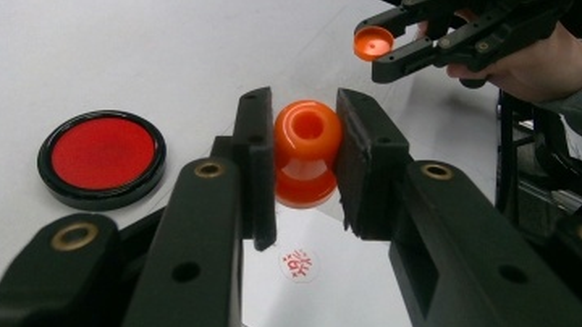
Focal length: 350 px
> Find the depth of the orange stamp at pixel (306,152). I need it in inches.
About 3.9 inches.
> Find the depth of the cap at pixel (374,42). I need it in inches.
About 9.2 inches.
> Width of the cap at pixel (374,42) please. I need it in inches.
About 1.1 inches.
